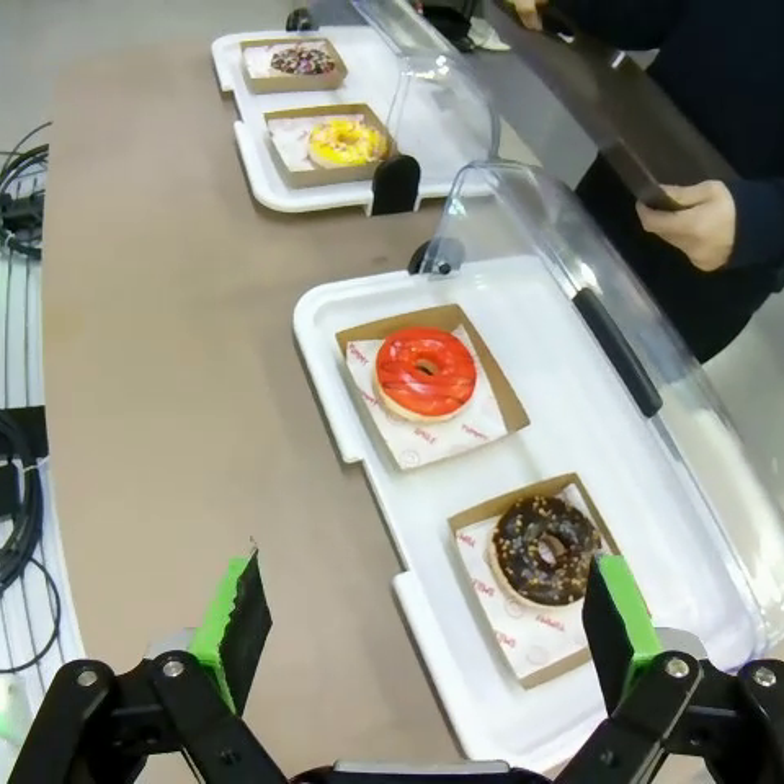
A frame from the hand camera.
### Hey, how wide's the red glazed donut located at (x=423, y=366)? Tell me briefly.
8.7 centimeters or so.

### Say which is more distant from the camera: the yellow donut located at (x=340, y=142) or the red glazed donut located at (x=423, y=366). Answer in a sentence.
The yellow donut is farther.

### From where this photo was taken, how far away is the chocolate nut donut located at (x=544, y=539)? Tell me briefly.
About 45.2 centimeters from the camera.

